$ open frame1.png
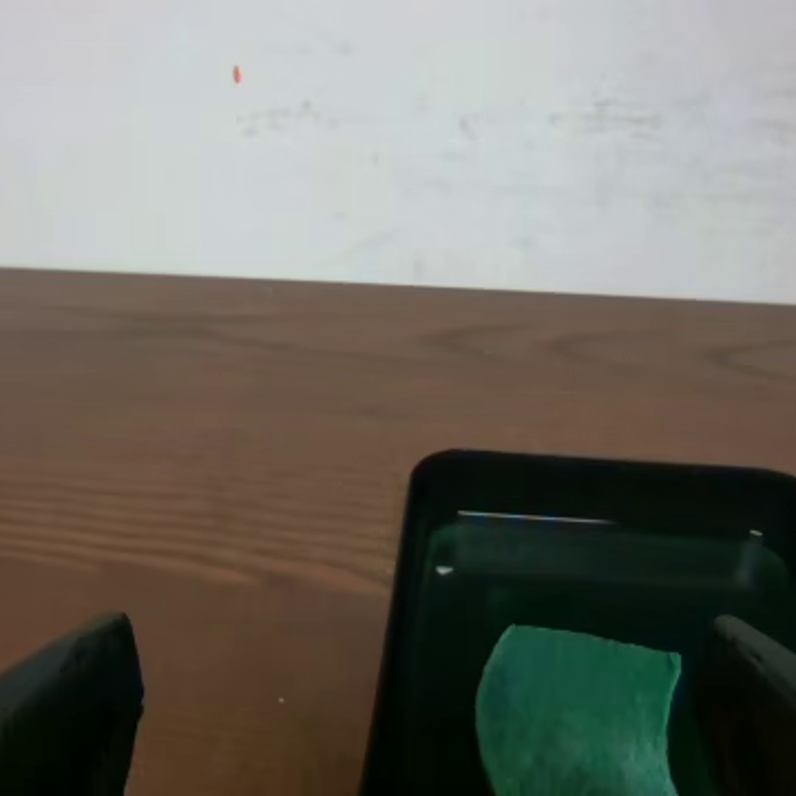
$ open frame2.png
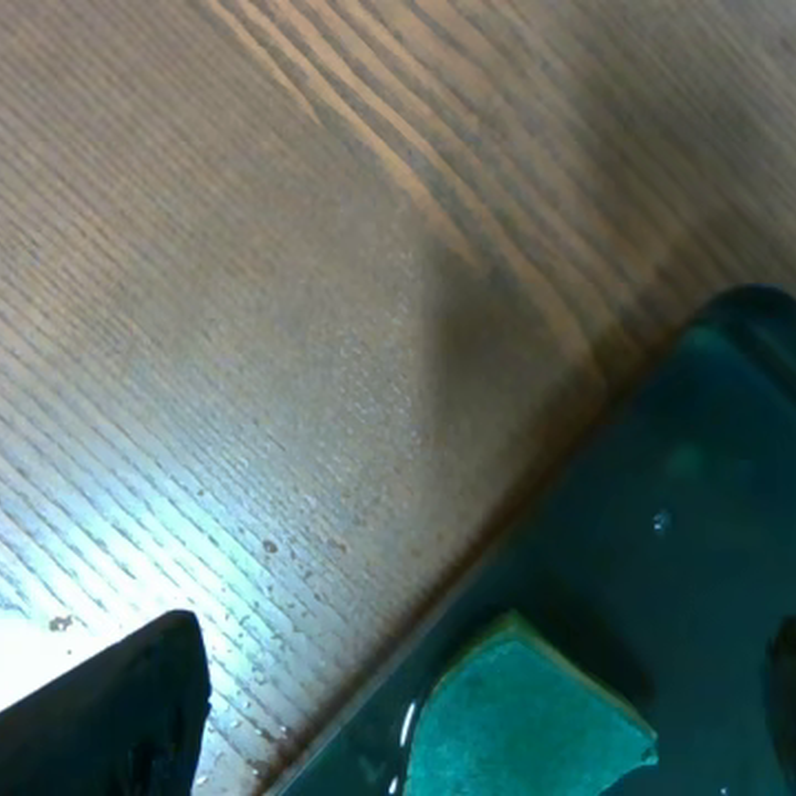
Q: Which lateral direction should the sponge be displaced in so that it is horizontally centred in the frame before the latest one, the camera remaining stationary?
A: left
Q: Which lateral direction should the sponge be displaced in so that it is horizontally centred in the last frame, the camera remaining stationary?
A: left
